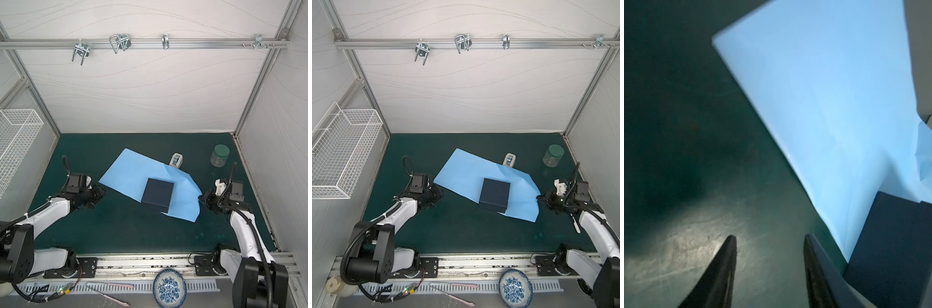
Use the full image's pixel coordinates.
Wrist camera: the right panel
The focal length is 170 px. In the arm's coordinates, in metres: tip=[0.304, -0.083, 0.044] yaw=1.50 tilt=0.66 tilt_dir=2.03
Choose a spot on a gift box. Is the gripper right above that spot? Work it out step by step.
Gift box: pixel (900, 240)
Going straight down, the gripper lands at: (738, 216)
Offset right in the image ~ 0.164 m
Offset up in the image ~ -0.056 m
Image right, in the arm's axes = (cos(yaw), sin(yaw)) = (cos(1.50), sin(1.50)) = (0.071, 0.997)
Image up, in the arm's axes = (-sin(yaw), cos(yaw)) = (-0.997, 0.071)
Move = offset right * image right + offset up * image up = 0.164 * (0.071, 0.997) + (-0.056) * (-0.997, 0.071) = (0.067, 0.160) m
New position = tip + move = (0.304, -0.083) + (0.067, 0.160) = (0.371, 0.077) m
Distance to move = sqrt(0.067**2 + 0.160**2) = 0.173 m
Lined up (within 0.02 m)? 0.173 >= 0.02, so no
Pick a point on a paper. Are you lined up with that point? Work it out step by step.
Paper: pixel (833, 107)
Going straight down, the gripper lands at: (738, 216)
Offset right in the image ~ 0.092 m
Offset up in the image ~ 0.077 m
Image right, in the arm's axes = (cos(yaw), sin(yaw)) = (cos(1.50), sin(1.50)) = (0.071, 0.997)
Image up, in the arm's axes = (-sin(yaw), cos(yaw)) = (-0.997, 0.071)
Move = offset right * image right + offset up * image up = 0.092 * (0.071, 0.997) + 0.077 * (-0.997, 0.071) = (-0.070, 0.097) m
New position = tip + move = (0.304, -0.083) + (-0.070, 0.097) = (0.234, 0.014) m
Distance to move = sqrt((-0.070)**2 + 0.097**2) = 0.120 m
Lined up (within 0.02 m)? 0.120 >= 0.02, so no
